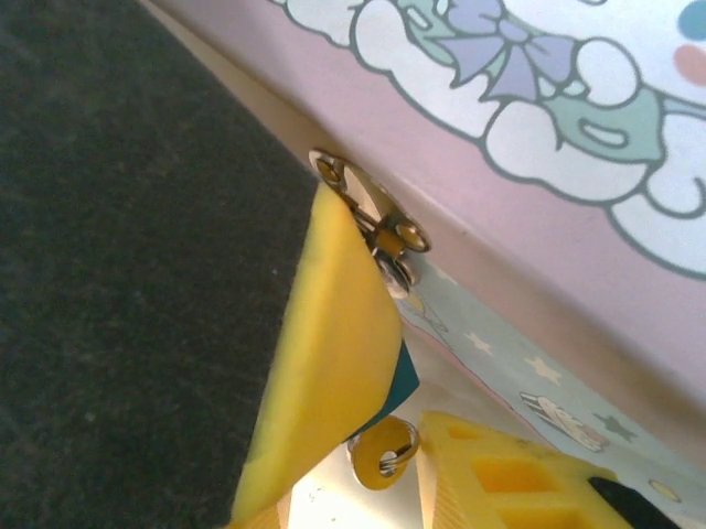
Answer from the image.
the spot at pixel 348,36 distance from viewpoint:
6 centimetres
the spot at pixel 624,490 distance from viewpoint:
6 centimetres
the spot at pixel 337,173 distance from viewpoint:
7 centimetres
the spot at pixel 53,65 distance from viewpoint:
3 centimetres
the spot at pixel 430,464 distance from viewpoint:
8 centimetres
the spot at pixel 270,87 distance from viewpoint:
6 centimetres
